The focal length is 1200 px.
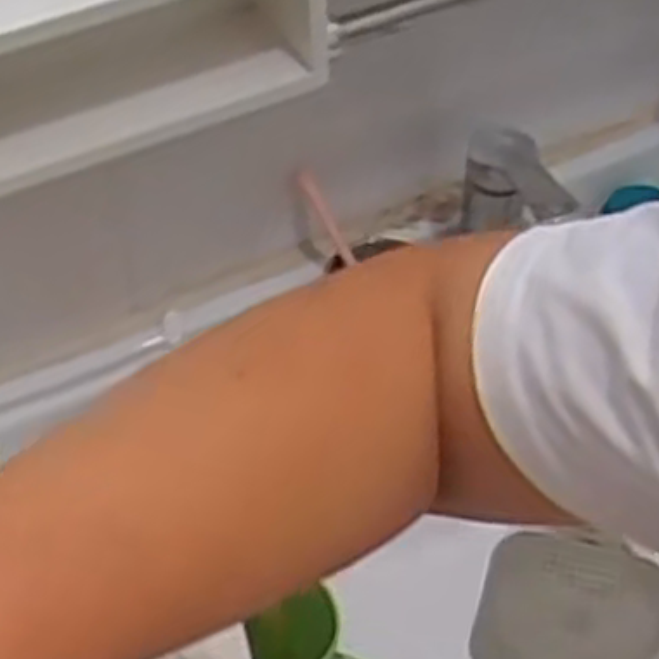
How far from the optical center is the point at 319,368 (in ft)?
1.184

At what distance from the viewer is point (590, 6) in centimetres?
82.0

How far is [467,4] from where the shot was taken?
2.414 ft

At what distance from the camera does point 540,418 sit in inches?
13.52

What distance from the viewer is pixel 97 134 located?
2.124 feet

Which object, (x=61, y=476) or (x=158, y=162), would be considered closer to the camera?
(x=61, y=476)

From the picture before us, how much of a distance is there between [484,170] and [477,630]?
34.9 cm

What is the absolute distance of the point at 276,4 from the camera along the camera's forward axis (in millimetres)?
699

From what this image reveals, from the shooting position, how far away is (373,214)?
0.956 meters

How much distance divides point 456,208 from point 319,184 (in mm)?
125

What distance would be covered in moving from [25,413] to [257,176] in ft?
0.785

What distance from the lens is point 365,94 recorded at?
2.567 feet

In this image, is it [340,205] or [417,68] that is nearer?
[417,68]

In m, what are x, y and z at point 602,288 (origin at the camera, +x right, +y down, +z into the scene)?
(0.076, -0.012, 0.342)

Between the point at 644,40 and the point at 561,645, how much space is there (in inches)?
18.04

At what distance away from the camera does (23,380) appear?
2.800ft

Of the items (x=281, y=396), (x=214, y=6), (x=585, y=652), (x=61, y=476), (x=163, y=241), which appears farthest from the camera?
(x=585, y=652)

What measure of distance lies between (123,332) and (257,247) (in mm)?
117

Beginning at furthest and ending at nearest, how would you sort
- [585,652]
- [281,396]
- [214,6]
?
[585,652], [214,6], [281,396]

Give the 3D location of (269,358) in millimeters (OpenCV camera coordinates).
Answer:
(-18, 8, 361)

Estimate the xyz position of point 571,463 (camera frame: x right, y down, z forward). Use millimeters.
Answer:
(67, 37, 348)

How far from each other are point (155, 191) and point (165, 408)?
1.559ft

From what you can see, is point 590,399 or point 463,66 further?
point 463,66
